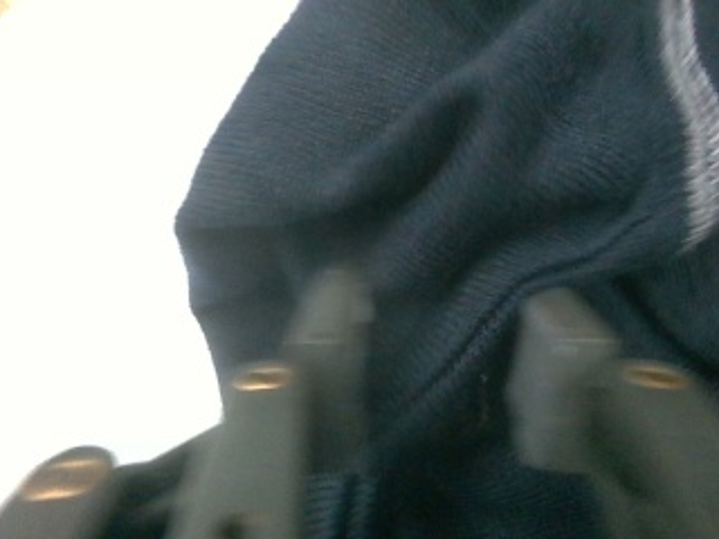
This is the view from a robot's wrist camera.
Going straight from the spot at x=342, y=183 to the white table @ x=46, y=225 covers 15.0 cm.
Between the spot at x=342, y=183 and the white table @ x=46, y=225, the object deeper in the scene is the white table @ x=46, y=225.
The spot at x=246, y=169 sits 10.3 cm from the camera.
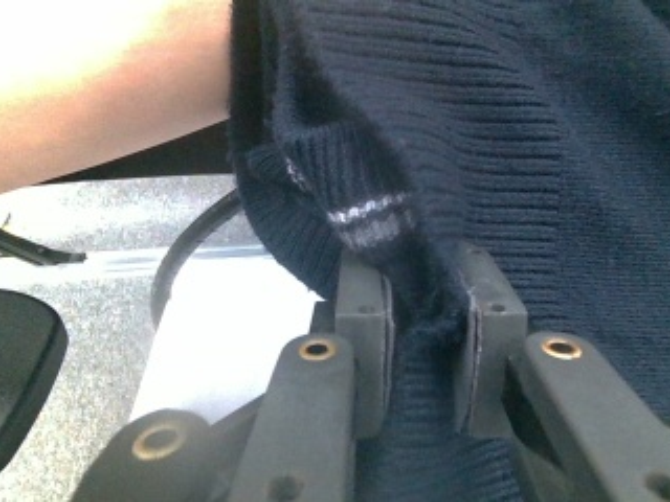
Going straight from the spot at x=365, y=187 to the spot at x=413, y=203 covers 1.0 cm.
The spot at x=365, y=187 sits 9.3 cm from the camera.
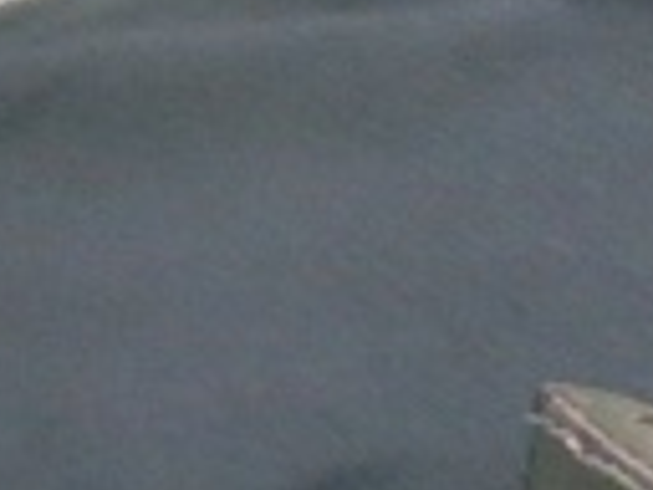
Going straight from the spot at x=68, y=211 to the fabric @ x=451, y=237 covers 6.7 cm.
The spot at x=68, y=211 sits 19.2 cm from the camera.
